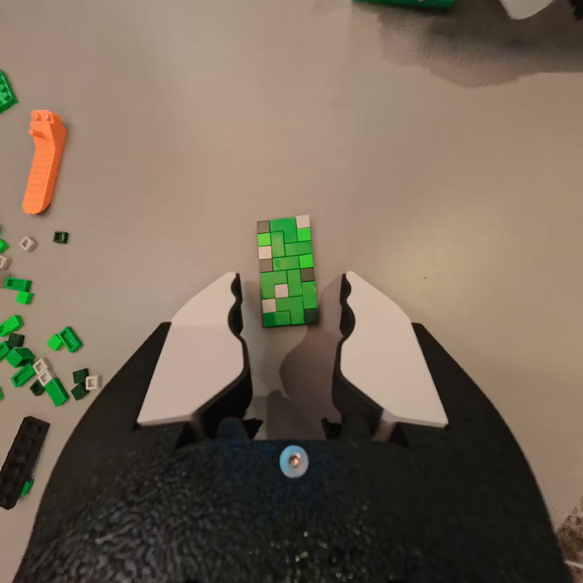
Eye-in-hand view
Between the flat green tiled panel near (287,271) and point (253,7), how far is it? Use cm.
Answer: It comes to 19.4 cm.
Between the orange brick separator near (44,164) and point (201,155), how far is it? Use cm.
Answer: It comes to 11.3 cm.
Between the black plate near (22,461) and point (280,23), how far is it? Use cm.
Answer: It comes to 32.9 cm.
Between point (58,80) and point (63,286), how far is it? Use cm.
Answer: It comes to 16.0 cm.
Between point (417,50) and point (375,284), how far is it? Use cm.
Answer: It comes to 15.5 cm.
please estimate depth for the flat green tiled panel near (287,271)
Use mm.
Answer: About 144 mm from the camera.
